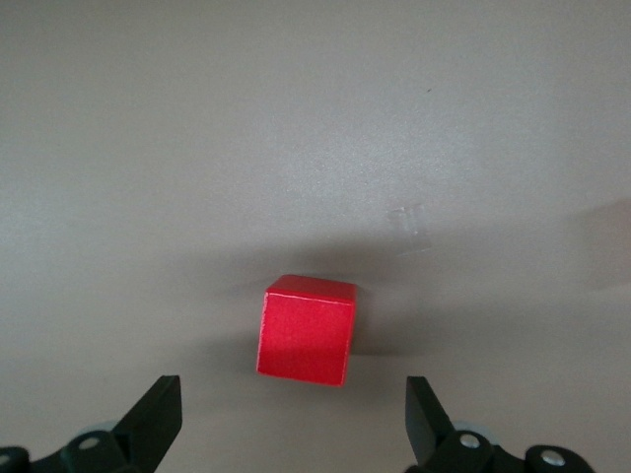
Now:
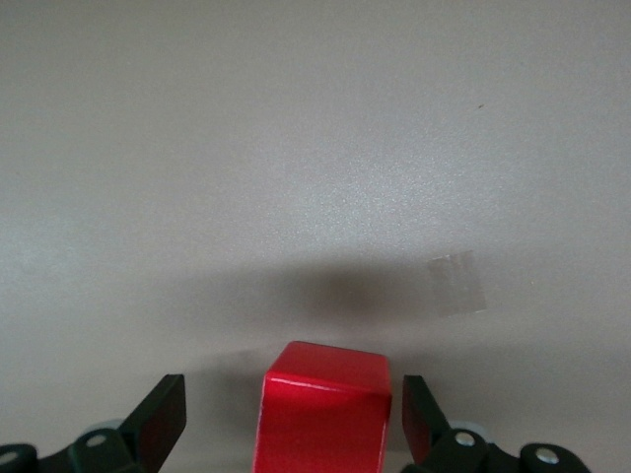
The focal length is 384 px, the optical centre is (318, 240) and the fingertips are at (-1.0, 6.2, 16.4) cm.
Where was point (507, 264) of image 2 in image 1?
[447, 213]
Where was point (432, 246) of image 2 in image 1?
[391, 200]
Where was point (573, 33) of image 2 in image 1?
[500, 33]
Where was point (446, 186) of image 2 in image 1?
[401, 154]
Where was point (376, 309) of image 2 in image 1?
[347, 250]
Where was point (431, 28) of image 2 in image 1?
[391, 26]
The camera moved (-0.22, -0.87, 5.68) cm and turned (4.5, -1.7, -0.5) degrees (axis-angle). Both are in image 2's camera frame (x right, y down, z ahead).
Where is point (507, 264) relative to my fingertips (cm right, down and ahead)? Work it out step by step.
In image 1: (447, 213)
Lens distortion: small
With the camera's turn undone = (447, 213) rotated by (-4.5, 1.7, 0.5) degrees = (460, 244)
Shift in x = 460 - 507 = -47 px
Pixels from centre = 460 - 318 = 142 px
Depth = (focal length * move right - pixels from centre * move ahead) / shift = (384 * (-0.22) - 142 * 5.68) / (-47) = (-84.48 - 806.56) / (-47) = -891.04 / (-47) = 19.0 cm
Right of the camera = (x - centre x) * depth / focal length = (507 - 318) * 19.0 / 384 = 9.4 cm
Down from the camera = (y - centre y) * depth / focal length = (264 - 240) * 19.0 / 384 = 1.2 cm
From the fingertips = (right, down, depth) - fingertips = (9.4, 1.2, 19.0) - (-1.0, 6.2, 16.4) = (10.4, -5.0, 2.6) cm
Between the fingers? no
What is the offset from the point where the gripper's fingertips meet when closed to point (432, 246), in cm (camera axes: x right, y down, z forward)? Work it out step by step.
In image 1: (391, 200)
Lens distortion: small
With the camera's turn undone = (391, 200) rotated by (-4.5, 1.7, 0.5) degrees = (403, 231)
Shift in x = 403 - 432 = -29 px
Pixels from centre = 403 - 318 = 85 px
Depth = (focal length * move right - pixels from centre * move ahead) / shift = (384 * (-0.22) - 85 * 5.68) / (-29) = (-84.48 - 482.8) / (-29) = -567.28 / (-29) = 19.6 cm
Right of the camera = (x - centre x) * depth / focal length = (432 - 318) * 19.6 / 384 = 5.8 cm
Down from the camera = (y - centre y) * depth / focal length = (246 - 240) * 19.6 / 384 = 0.3 cm
From the fingertips = (right, down, depth) - fingertips = (5.8, 0.3, 19.6) - (-1.0, 6.2, 16.4) = (6.8, -5.9, 3.2) cm
Between the fingers? no
